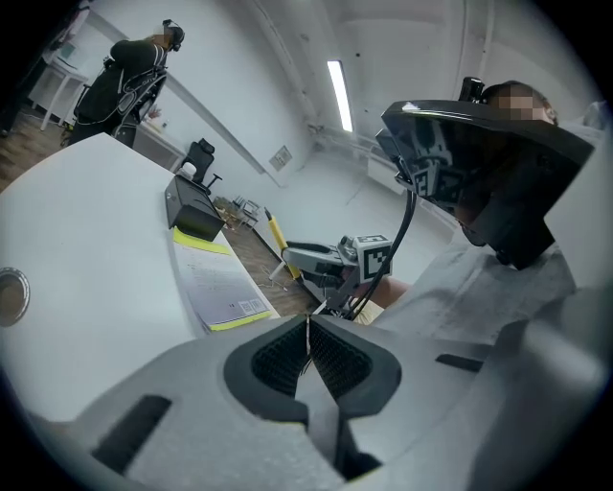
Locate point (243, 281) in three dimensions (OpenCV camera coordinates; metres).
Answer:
(-0.161, 0.099, 0.354)

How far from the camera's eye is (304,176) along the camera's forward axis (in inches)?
138.21

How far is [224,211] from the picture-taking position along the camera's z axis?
2725 millimetres

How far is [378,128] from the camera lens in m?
2.06

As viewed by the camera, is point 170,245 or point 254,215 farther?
point 254,215

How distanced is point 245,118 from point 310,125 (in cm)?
157.7

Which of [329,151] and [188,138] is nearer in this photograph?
[188,138]

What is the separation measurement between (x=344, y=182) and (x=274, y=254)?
2335 mm

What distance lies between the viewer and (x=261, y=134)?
2.44 meters

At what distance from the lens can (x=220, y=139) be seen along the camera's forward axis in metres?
2.02

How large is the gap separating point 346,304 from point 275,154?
352.8cm

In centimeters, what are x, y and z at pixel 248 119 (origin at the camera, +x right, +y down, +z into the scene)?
(-104.4, -227.2, 206.0)

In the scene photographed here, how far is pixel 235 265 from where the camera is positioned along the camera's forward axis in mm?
390

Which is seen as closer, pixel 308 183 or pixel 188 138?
pixel 188 138

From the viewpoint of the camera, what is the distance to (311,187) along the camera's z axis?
338.1 centimetres

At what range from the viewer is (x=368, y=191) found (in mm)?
2951

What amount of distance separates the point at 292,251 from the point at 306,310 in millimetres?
2212
